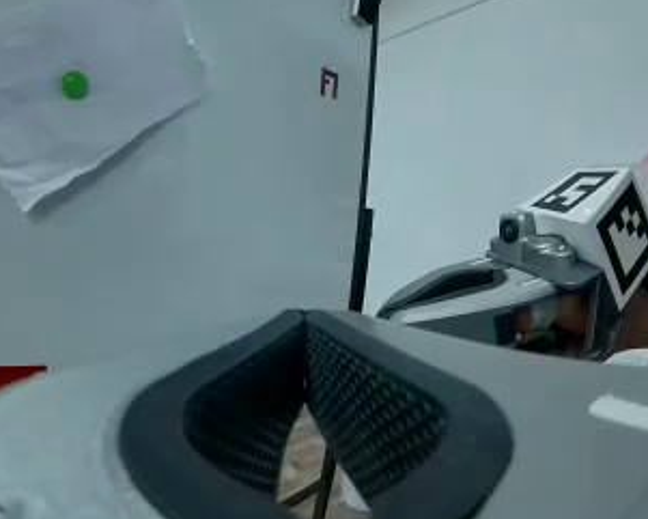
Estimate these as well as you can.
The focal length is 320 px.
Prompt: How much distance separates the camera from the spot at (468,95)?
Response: 1.319 m

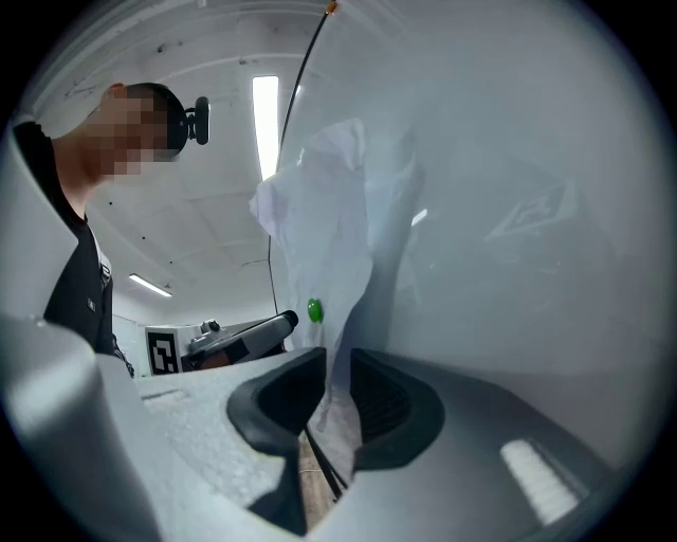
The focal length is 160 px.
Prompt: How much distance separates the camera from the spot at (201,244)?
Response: 3.090 m

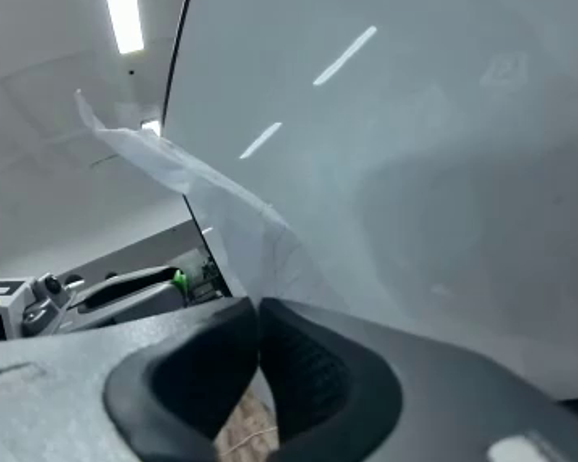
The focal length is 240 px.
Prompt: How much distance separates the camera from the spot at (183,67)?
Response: 0.500 m

